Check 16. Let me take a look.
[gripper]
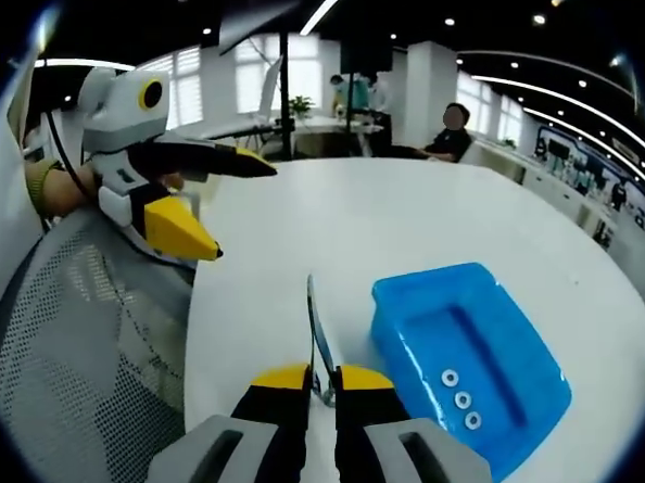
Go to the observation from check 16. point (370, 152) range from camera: 214.0 centimetres
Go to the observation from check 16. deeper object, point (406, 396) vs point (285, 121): point (285, 121)
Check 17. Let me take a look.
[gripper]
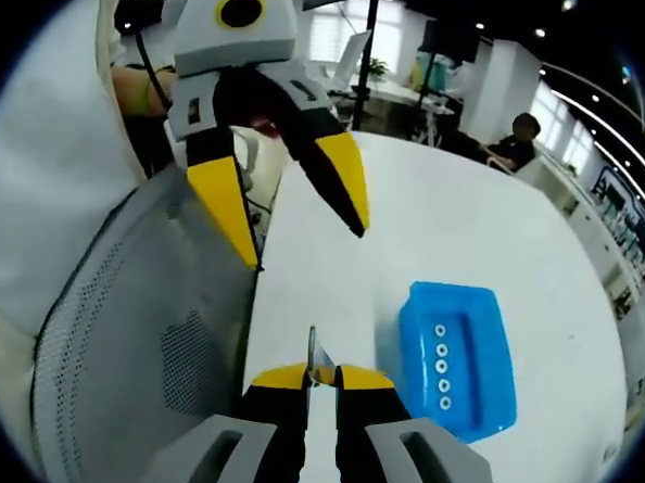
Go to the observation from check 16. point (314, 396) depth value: 14.0 centimetres
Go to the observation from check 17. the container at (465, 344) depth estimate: 22.1 centimetres
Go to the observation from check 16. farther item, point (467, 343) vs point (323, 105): point (323, 105)
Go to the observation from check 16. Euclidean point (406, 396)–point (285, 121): 90.1 centimetres
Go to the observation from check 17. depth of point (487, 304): 21.6 centimetres
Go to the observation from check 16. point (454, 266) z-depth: 18.4 centimetres
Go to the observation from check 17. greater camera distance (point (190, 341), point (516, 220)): point (516, 220)
